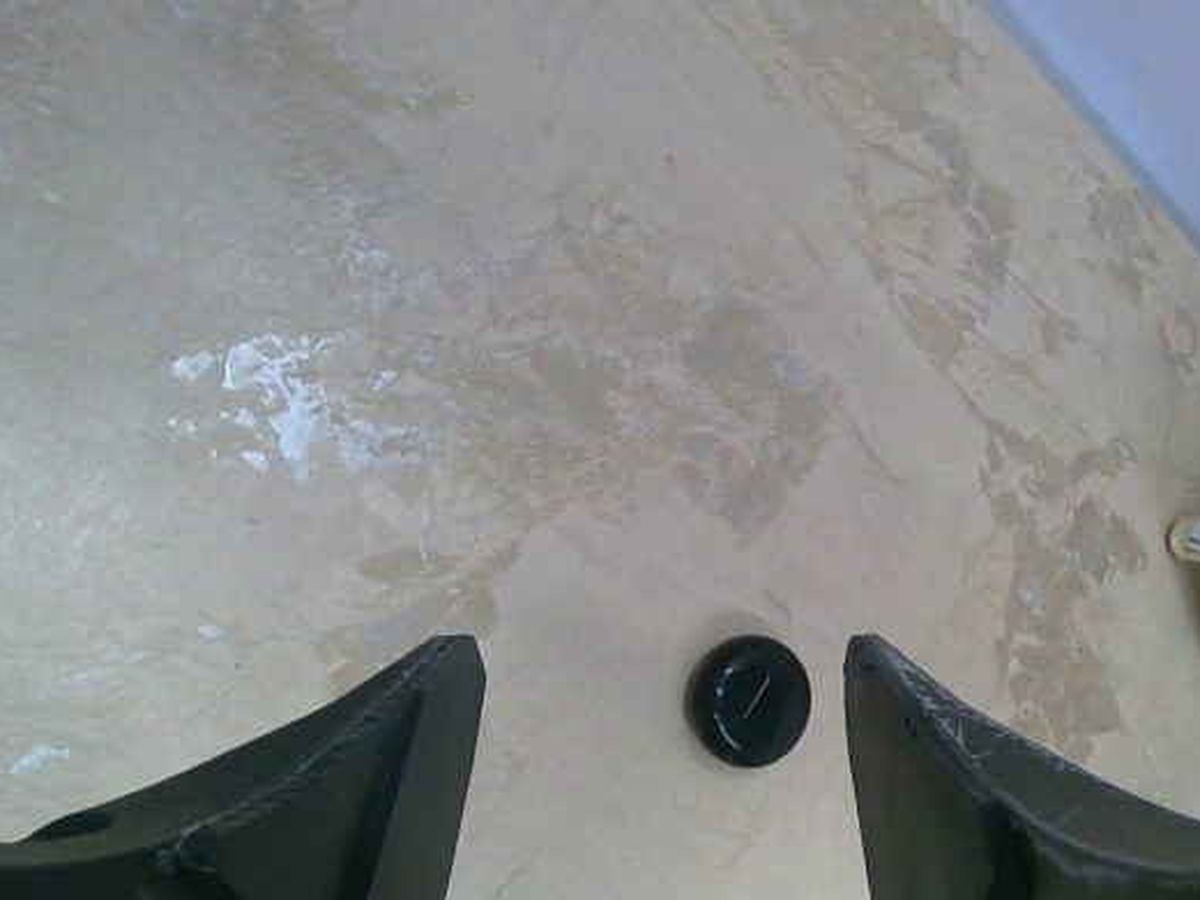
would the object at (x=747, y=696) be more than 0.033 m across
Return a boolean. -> true
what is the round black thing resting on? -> it's resting on the worn tan surface.
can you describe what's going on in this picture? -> a worn tan surface with white marks and scuffed brown patches fills most of the view. a small round black object sits near the bottom, with dark gripper fingers coming in on both sides. there's a pale bluish area in the top right corner and a bit of something cream-coloured at the right edge.
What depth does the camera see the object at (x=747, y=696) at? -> 0.328 m
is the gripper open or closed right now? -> it's open.
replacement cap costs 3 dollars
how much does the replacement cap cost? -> 3 dollars
